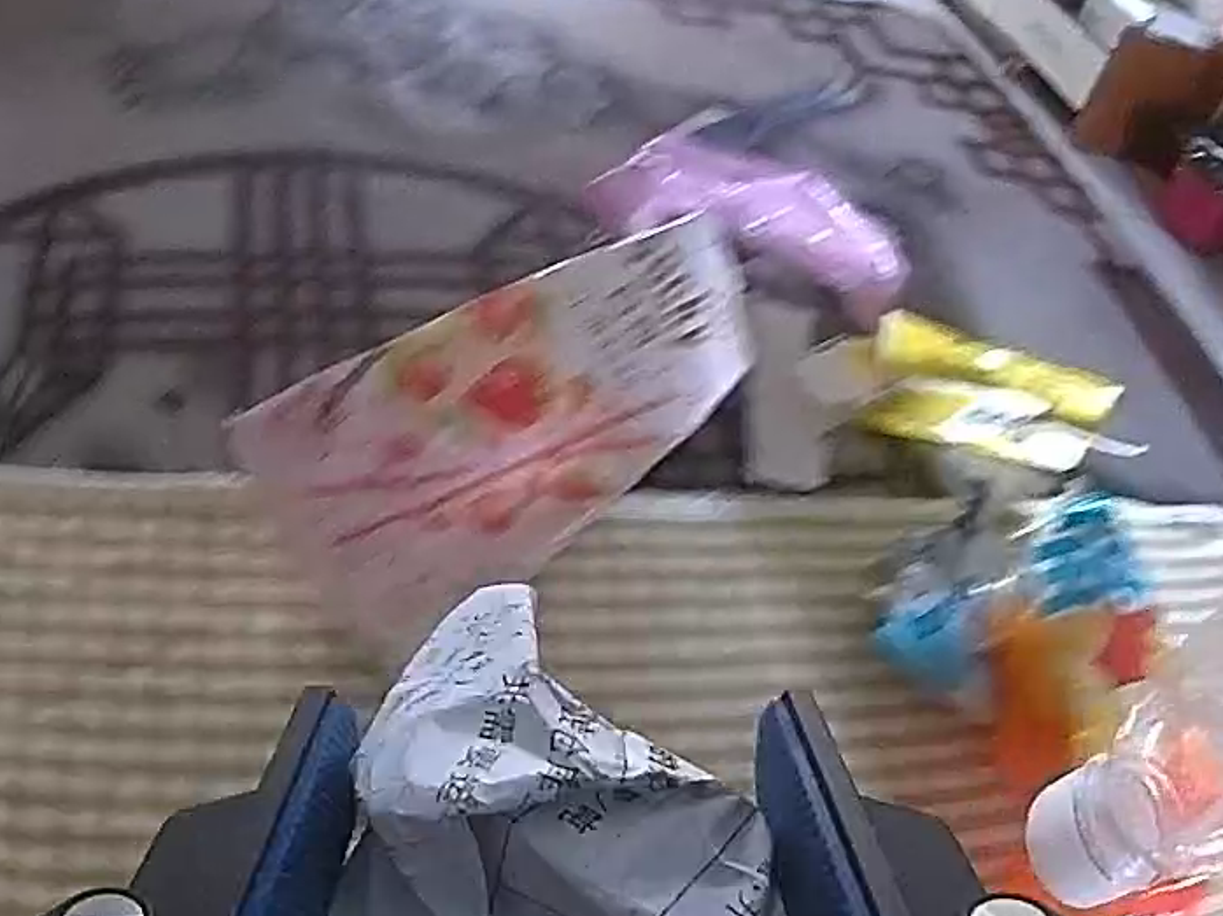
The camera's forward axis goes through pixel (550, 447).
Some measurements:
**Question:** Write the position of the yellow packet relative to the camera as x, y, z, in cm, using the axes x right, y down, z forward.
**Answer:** (15.4, -1.5, 35.5)

